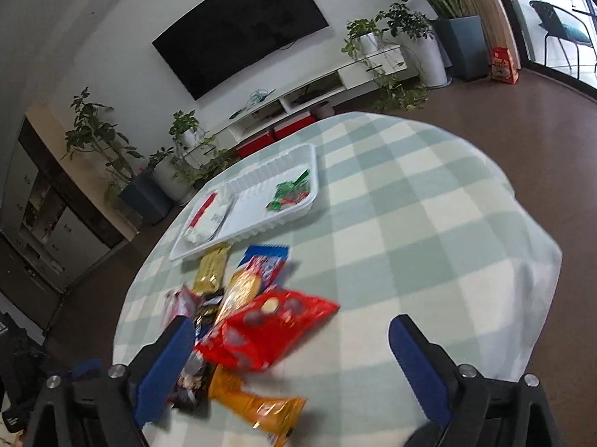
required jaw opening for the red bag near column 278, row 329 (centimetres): 5.2
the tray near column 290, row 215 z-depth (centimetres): 34.0
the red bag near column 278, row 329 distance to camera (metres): 0.203
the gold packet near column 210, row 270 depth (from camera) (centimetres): 33.5
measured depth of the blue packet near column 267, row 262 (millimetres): 275
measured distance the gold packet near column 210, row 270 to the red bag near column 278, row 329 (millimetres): 168
